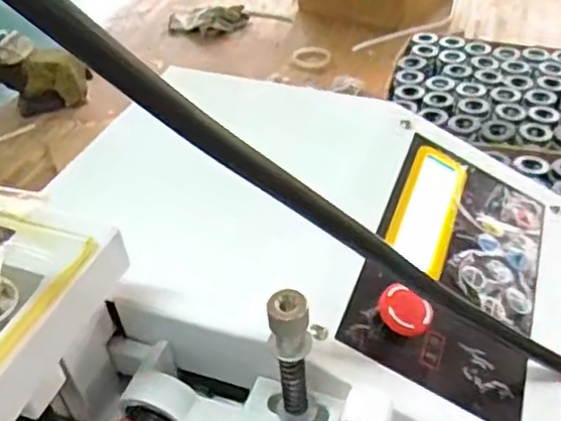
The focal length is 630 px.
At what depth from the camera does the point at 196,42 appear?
156.3 cm

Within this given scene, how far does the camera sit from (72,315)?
0.705 feet

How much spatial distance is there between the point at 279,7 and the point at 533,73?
897 mm

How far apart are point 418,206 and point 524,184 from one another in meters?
0.09

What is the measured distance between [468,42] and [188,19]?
78.3cm

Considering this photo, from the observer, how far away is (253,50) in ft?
4.95

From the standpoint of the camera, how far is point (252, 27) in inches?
62.57

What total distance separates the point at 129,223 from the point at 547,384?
0.22 metres

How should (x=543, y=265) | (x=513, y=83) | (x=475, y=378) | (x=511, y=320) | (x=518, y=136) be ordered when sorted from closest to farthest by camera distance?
(x=475, y=378) → (x=511, y=320) → (x=543, y=265) → (x=518, y=136) → (x=513, y=83)

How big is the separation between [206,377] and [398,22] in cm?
138.3

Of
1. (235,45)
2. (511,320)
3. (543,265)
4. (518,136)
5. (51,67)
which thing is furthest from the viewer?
(235,45)

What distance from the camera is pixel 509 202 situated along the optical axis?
0.35 metres

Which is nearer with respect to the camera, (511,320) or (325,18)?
(511,320)

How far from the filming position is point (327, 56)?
147.2cm

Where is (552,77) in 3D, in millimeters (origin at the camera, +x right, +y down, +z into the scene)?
(437, -215, 992)

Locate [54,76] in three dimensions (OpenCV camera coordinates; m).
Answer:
(-0.462, -0.276, 1.323)

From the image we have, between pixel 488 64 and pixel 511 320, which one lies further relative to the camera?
pixel 488 64

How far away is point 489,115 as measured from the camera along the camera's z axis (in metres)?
0.92

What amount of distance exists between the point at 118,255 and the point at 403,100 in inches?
31.34

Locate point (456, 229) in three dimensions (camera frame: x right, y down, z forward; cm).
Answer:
(9.1, 1.0, 32.3)

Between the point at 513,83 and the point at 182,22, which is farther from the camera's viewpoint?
the point at 182,22

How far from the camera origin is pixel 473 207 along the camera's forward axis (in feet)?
1.11

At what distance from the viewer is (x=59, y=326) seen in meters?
0.21
